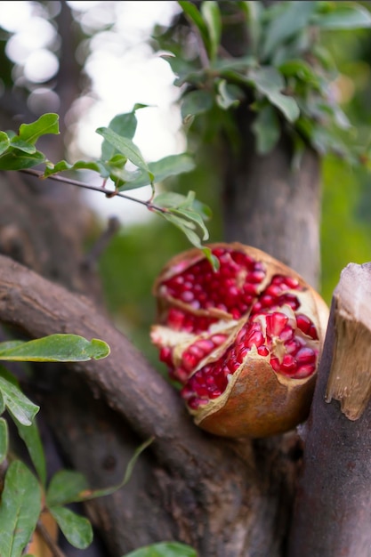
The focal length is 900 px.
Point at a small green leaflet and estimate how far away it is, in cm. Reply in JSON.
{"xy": [79, 485], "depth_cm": 40.6}
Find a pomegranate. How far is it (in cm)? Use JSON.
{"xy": [240, 339], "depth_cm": 38.2}
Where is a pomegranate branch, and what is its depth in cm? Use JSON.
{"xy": [94, 188], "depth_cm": 35.7}
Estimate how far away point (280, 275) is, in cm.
40.3
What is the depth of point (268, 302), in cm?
39.7
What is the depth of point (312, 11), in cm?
46.4
